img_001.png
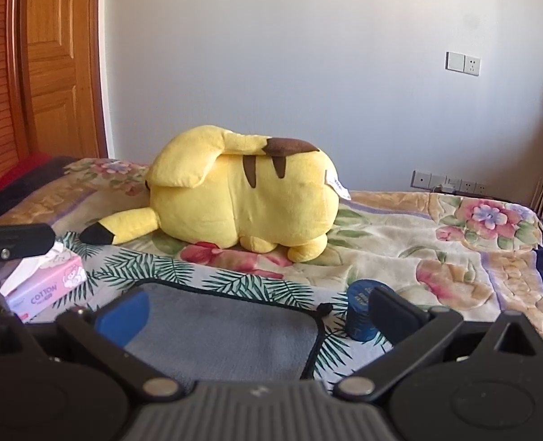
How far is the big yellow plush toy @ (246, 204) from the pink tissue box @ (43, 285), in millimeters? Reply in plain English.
The actual distance between the big yellow plush toy @ (246, 204) and the pink tissue box @ (43, 285) is close to 380mm.

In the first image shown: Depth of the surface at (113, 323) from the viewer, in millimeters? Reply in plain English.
The camera sees the surface at (113, 323) at a depth of 97mm.

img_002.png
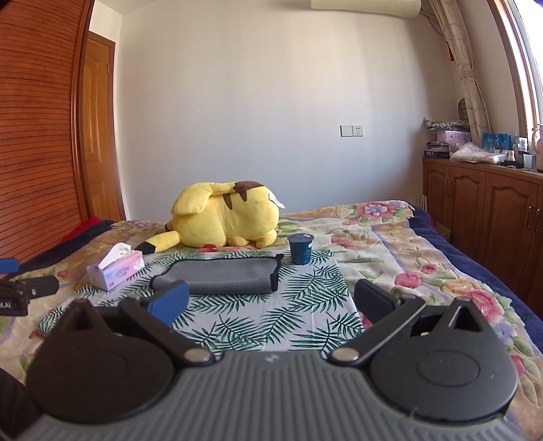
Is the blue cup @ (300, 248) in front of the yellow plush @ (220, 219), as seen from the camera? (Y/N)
Y.

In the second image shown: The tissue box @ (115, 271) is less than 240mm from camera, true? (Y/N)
N.

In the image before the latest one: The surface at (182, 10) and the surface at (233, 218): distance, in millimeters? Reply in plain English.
Between the surface at (182, 10) and the surface at (233, 218), the distance is 1363mm.

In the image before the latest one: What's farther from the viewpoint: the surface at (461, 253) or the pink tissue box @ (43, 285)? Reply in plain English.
Seen from the camera, of the surface at (461, 253) and the pink tissue box @ (43, 285) the further one is the surface at (461, 253).

